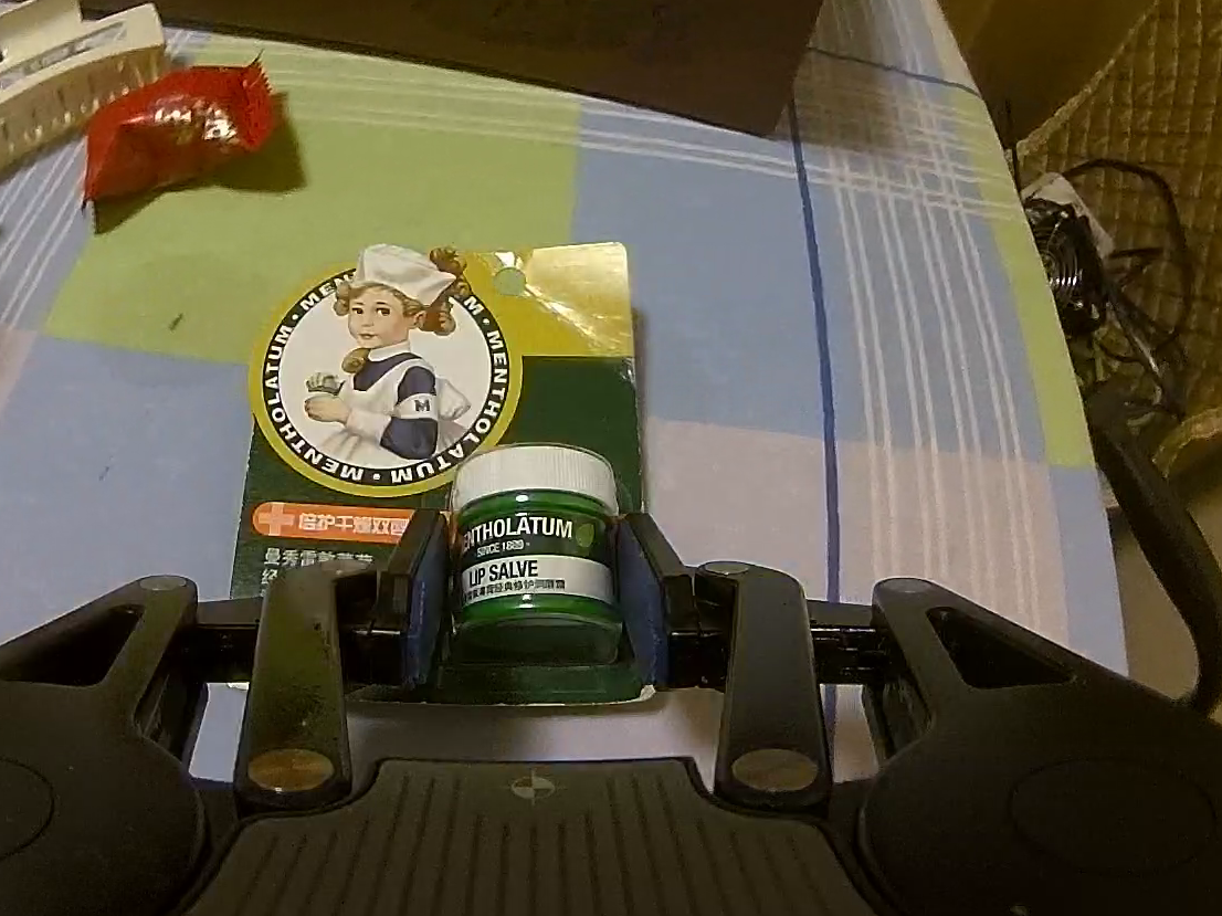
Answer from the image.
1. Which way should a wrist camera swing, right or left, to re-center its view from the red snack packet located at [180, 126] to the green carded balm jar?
Right
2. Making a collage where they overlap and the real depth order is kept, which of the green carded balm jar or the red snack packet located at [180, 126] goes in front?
The green carded balm jar
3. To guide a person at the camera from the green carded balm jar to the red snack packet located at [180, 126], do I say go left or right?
Left
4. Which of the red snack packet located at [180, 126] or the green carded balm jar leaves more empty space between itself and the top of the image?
The green carded balm jar
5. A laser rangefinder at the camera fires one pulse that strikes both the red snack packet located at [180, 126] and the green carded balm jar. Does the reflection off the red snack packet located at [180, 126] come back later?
Yes
